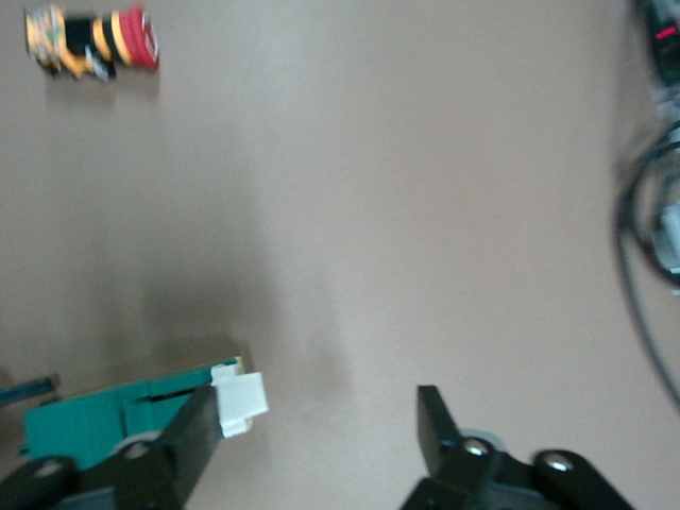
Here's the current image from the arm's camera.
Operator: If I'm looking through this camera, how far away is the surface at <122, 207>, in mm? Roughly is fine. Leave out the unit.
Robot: 283
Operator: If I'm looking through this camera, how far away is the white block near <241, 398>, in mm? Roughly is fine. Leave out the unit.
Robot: 233
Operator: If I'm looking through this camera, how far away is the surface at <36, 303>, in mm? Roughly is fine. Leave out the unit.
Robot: 264
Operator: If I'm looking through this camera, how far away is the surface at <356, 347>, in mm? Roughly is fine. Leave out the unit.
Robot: 292
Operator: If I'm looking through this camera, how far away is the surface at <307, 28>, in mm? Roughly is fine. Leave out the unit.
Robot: 329
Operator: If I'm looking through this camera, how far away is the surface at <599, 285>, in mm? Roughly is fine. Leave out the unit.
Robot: 331
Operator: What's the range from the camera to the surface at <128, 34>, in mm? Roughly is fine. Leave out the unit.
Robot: 277
